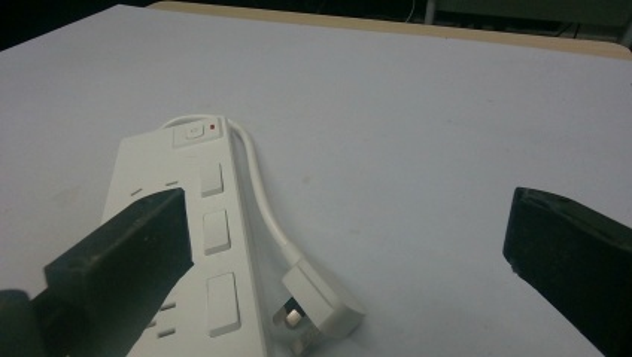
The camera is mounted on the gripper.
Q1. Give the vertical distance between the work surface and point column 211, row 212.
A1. 0.025 meters

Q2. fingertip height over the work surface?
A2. 0.086 meters

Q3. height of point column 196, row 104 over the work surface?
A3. 0.000 meters

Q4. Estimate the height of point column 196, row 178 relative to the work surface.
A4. 0.025 meters

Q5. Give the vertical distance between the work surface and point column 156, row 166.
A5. 0.024 meters

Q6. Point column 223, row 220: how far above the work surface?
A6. 0.027 meters

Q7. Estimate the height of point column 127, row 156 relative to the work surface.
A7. 0.023 meters

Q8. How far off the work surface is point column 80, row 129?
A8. 0.000 meters

